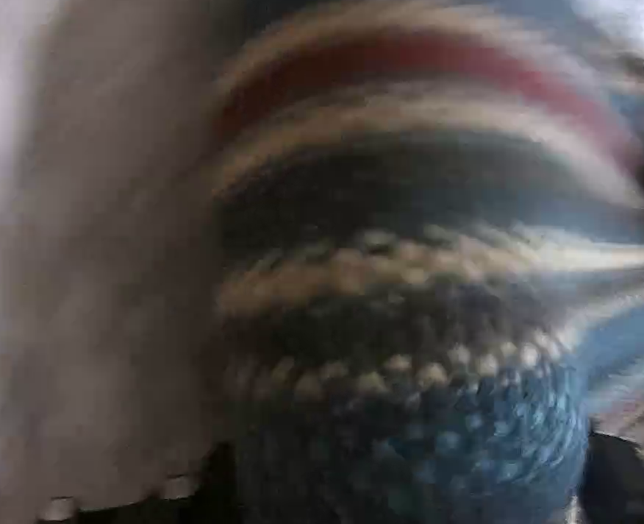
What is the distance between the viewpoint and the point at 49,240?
3.35 inches

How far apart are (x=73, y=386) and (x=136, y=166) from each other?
5.0cm

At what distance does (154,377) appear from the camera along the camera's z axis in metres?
0.098

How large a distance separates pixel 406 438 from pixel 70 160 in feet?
0.289

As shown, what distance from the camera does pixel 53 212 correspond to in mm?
86

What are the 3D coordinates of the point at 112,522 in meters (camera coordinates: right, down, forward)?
(-0.044, 0.049, 0.071)

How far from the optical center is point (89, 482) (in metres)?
0.085

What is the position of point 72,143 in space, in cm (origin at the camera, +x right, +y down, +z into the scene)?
(-5.7, -2.6, 8.8)

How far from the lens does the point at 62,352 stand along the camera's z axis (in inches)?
3.36

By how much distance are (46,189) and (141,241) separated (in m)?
0.026

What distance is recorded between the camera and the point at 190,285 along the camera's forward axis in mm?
104

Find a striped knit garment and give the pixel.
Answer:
[409, 248]

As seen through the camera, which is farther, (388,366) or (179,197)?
(179,197)

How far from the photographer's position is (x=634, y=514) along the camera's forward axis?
0.060 m

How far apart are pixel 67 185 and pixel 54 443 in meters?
0.055

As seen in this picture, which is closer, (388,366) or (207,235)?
(388,366)

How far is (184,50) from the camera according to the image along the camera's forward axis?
0.102m
